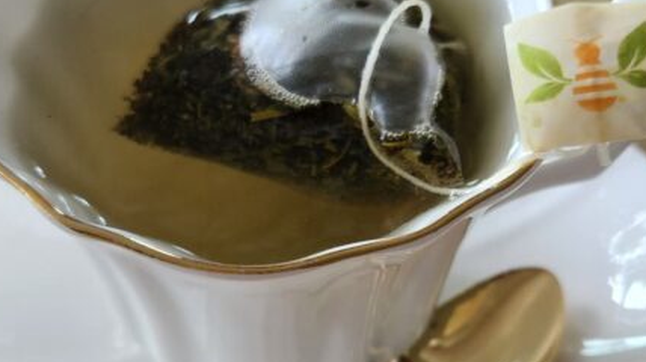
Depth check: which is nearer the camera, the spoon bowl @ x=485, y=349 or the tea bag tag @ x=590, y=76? the tea bag tag
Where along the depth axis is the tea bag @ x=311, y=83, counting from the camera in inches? 10 in
